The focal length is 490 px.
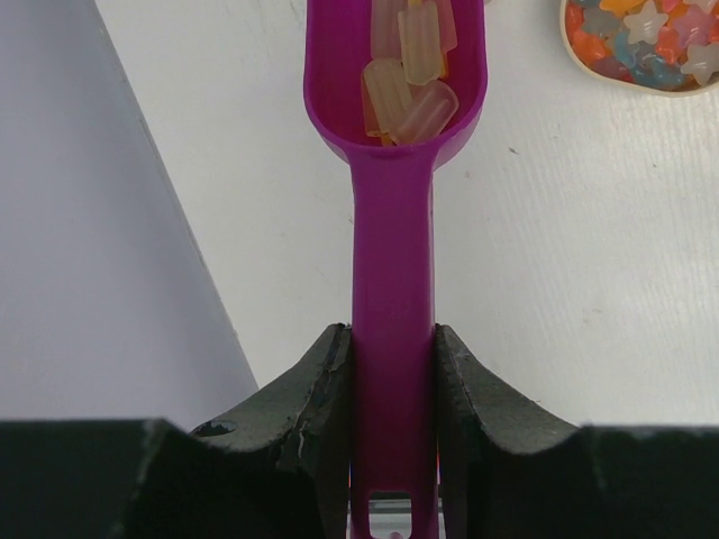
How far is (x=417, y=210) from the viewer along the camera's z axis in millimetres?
133

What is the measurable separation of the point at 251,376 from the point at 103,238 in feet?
0.620

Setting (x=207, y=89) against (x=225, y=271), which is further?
(x=225, y=271)

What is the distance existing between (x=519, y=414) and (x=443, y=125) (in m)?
0.095

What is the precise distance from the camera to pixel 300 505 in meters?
0.062

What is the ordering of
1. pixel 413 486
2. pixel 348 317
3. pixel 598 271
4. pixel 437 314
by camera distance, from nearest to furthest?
pixel 413 486, pixel 598 271, pixel 437 314, pixel 348 317

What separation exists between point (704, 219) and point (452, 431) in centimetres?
29.4

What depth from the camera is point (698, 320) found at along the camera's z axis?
31.1cm

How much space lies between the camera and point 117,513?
1.23 inches

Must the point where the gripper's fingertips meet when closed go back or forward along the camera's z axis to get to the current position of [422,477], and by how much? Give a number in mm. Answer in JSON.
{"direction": "back", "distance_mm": 30}

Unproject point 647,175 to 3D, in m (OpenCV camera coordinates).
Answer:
(0.185, -0.060, 0.297)

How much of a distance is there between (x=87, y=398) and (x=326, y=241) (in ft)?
0.763

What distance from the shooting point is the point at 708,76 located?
0.791ft

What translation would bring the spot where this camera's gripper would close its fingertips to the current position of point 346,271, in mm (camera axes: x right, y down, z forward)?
(-22, -19, 264)

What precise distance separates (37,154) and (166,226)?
4.49 inches

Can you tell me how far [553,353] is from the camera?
0.361m

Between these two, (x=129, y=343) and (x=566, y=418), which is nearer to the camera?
(x=566, y=418)

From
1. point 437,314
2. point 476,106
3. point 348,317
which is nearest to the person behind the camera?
point 476,106

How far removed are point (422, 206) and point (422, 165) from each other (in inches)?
0.47

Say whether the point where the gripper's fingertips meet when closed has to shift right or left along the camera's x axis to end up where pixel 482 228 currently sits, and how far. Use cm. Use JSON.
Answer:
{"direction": "right", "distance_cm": 7.9}

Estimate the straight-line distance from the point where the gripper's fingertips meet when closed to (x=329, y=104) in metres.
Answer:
0.074

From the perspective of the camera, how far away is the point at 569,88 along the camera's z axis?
0.983ft

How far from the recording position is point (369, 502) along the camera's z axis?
119 millimetres

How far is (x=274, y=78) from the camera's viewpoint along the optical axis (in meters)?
0.382

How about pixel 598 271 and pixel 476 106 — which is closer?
pixel 476 106

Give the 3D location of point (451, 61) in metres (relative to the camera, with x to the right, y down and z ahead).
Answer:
(0.028, -0.064, 0.148)

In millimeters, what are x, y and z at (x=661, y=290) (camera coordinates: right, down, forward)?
(206, 14, 315)
